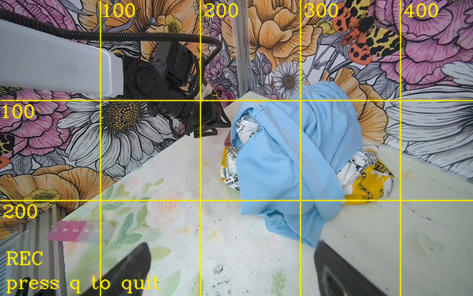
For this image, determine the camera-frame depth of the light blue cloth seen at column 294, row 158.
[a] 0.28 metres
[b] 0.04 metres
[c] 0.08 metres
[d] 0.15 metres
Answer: a
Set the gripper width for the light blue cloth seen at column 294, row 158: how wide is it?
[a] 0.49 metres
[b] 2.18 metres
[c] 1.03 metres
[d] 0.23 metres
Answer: d
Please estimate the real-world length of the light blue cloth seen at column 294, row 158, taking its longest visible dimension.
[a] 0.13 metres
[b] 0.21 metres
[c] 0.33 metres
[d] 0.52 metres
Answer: c
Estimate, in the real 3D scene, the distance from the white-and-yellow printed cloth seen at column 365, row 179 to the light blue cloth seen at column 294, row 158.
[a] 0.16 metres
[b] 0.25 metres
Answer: a
